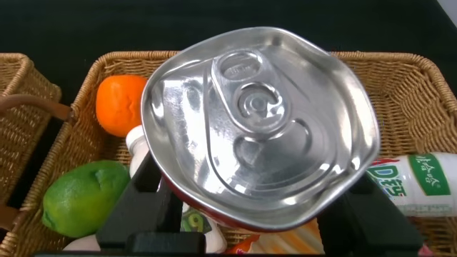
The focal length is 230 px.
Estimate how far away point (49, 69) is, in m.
0.379
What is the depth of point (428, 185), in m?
0.178
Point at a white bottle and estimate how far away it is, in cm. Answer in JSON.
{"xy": [415, 178], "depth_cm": 18.3}
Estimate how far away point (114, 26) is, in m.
0.421
